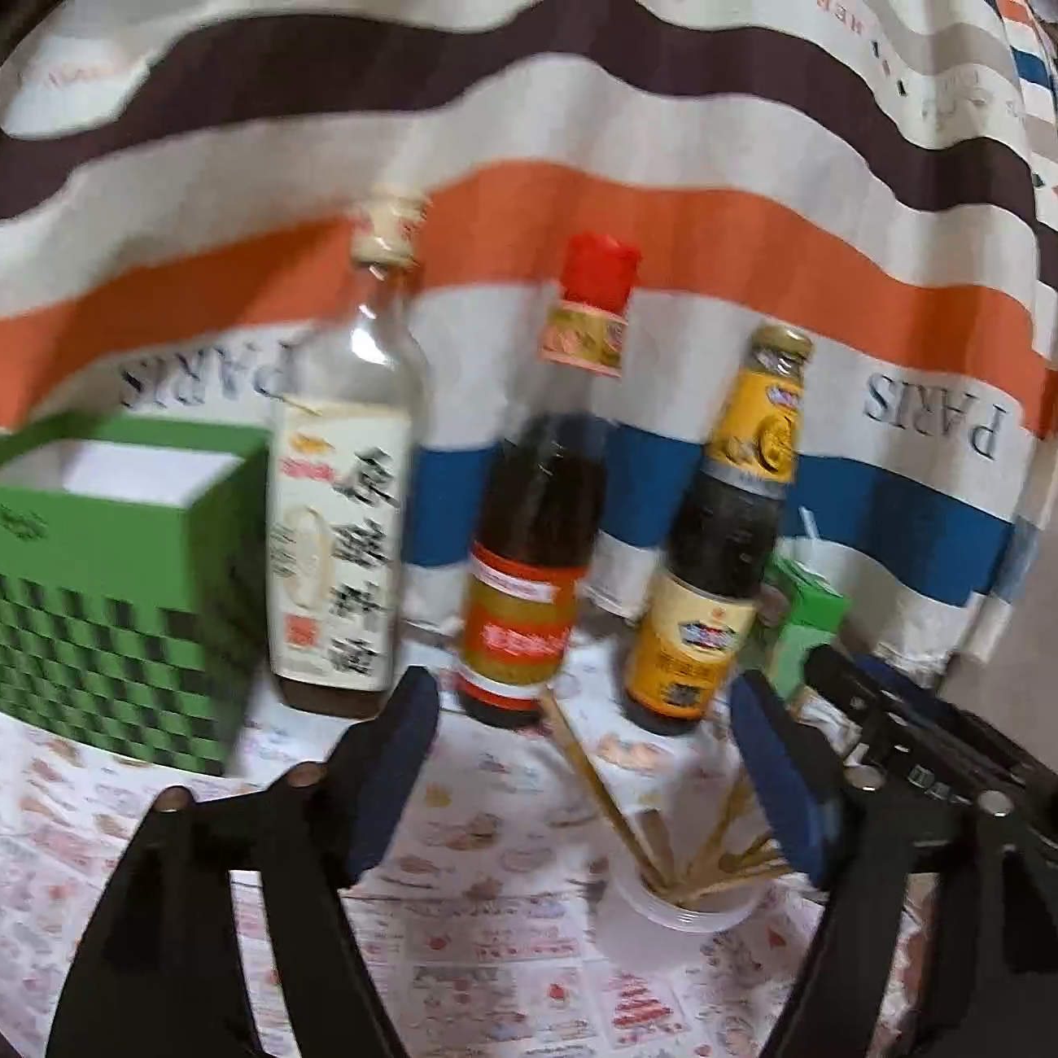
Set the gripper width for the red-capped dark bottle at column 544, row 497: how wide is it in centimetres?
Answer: 5.5 cm.
